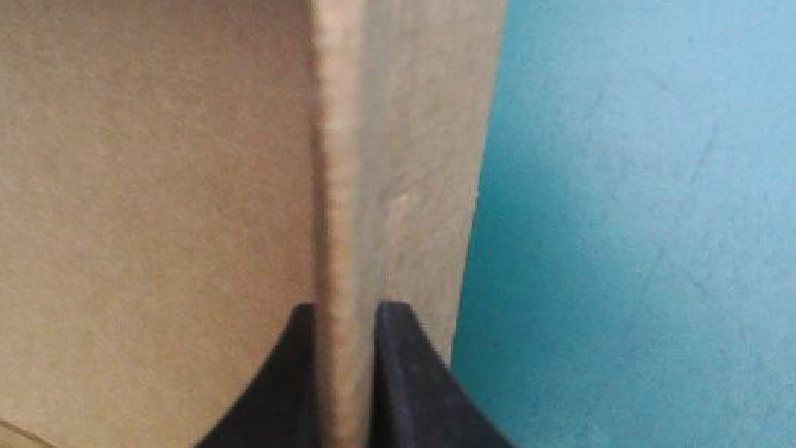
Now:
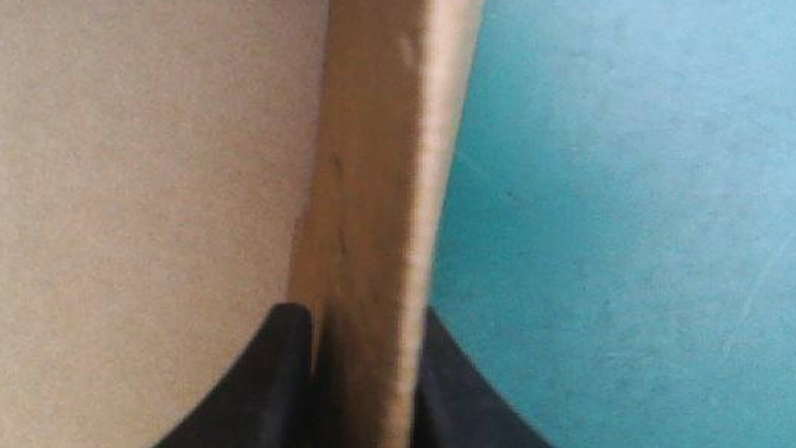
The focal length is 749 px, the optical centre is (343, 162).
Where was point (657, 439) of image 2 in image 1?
out of view
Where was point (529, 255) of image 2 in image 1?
[720, 331]
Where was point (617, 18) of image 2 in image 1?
[774, 200]
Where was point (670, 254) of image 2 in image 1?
out of view
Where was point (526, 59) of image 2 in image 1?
[721, 217]
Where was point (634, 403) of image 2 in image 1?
[787, 433]
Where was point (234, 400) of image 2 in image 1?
on the gripper
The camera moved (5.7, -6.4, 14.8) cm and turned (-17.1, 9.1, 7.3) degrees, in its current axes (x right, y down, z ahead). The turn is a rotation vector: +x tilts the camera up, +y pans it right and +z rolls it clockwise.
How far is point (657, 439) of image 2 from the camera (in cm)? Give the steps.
Same point in image 1: out of view, so can't triangulate
Depth ≈ 17.6 cm
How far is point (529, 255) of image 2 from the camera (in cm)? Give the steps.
Same point in image 1: (720, 331)
Lens distortion: small
Corrected for the turn = (720, 331) rotated by (17.1, -9.1, -7.3) degrees = (580, 63)
Disparity in y = 63 - 255 = -192 px
Pixels from centre = 63 - 162 = -99 px
Depth = (focal length * move down - pixels from centre * move ahead) / disparity = (749 * (-6.4) - (-99) * 14.8) / (-192) = (-4793.6 - (-1465.2)) / (-192) = -3328.4 / (-192) = 17.3 cm
